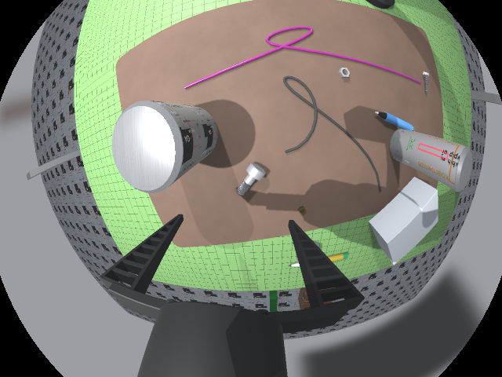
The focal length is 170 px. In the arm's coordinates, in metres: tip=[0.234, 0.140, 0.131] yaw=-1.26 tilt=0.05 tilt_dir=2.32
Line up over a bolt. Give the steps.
Bolt: pixel (251, 177)
Spot straight below the gripper: (243, 184)
Gap right in the picture ≈ 0.010 m
Gap up in the picture ≈ 0.012 m
Picture right, in the arm's axes = (cos(yaw), sin(yaw)) = (cos(-1.26), sin(-1.26)) = (0.306, -0.952)
Picture up, in the arm's axes = (-sin(yaw), cos(yaw)) = (0.952, 0.306)
Move = gap right × picture right + gap up × picture up = 0.010 × (0.306, -0.952) + 0.012 × (0.952, 0.306) = (0.014, -0.006) m
New position = tip + move = (0.234, 0.140) + (0.014, -0.006) = (0.248, 0.134) m
Distance to move = √(0.014² + (-0.006)²) = 0.015 m
Lined up to begin with (within 0.02 m)? 0.015 < 0.02, so yes
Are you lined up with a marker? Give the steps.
Marker: pixel (396, 121)
Spot straight below the gripper: (243, 184)
Gap right in the picture ≈ 0.219 m
Gap up in the picture ≈ 0.119 m
Picture right, in the arm's axes = (cos(yaw), sin(yaw)) = (cos(-1.26), sin(-1.26)) = (0.306, -0.952)
Picture up, in the arm's axes = (-sin(yaw), cos(yaw)) = (0.952, 0.306)
Move = gap right × picture right + gap up × picture up = 0.219 × (0.306, -0.952) + 0.119 × (0.952, 0.306) = (0.180, -0.172) m
New position = tip + move = (0.234, 0.140) + (0.180, -0.172) = (0.414, -0.032) m
Distance to move = √(0.180² + (-0.172)²) = 0.249 m
Lined up (within 0.02 m)? 0.249 ≥ 0.02, so no
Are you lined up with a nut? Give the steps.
Nut: pixel (346, 71)
Spot straight below the gripper: (243, 184)
Gap right in the picture ≈ 0.126 m
Gap up in the picture ≈ 0.167 m
Picture right, in the arm's axes = (cos(yaw), sin(yaw)) = (cos(-1.26), sin(-1.26)) = (0.306, -0.952)
Picture up, in the arm's axes = (-sin(yaw), cos(yaw)) = (0.952, 0.306)
Move = gap right × picture right + gap up × picture up = 0.126 × (0.306, -0.952) + 0.167 × (0.952, 0.306) = (0.198, -0.069) m
New position = tip + move = (0.234, 0.140) + (0.198, -0.069) = (0.432, 0.071) m
Distance to move = √(0.198² + (-0.069)²) = 0.210 m
Lined up (within 0.02 m)? 0.210 ≥ 0.02, so no
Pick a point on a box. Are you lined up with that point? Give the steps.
Box: pixel (406, 219)
Spot straight below the gripper: (243, 184)
Gap right in the picture ≈ 0.262 m
Gap up in the picture ≈ -0.021 m
Picture right, in the arm's axes = (cos(yaw), sin(yaw)) = (cos(-1.26), sin(-1.26)) = (0.306, -0.952)
Picture up, in the arm's axes = (-sin(yaw), cos(yaw)) = (0.952, 0.306)
Move = gap right × picture right + gap up × picture up = 0.262 × (0.306, -0.952) + (-0.021) × (0.952, 0.306) = (0.060, -0.256) m
New position = tip + move = (0.234, 0.140) + (0.060, -0.256) = (0.294, -0.116) m
Distance to move = √(0.060² + (-0.256)²) = 0.263 m
Lined up (within 0.02 m)? 0.263 ≥ 0.02, so no
